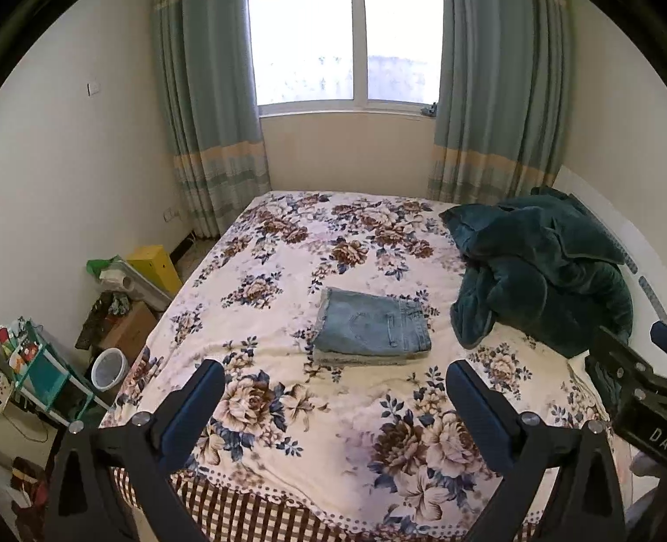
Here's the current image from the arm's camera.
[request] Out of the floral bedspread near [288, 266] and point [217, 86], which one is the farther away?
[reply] point [217, 86]
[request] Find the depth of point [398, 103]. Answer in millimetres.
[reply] 1587 millimetres
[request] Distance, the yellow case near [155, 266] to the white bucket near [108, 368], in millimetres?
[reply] 768 millimetres
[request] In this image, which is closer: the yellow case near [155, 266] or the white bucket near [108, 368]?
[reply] the white bucket
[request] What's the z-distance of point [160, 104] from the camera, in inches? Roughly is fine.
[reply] 61 inches
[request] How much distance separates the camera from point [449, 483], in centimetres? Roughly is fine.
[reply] 49 centimetres
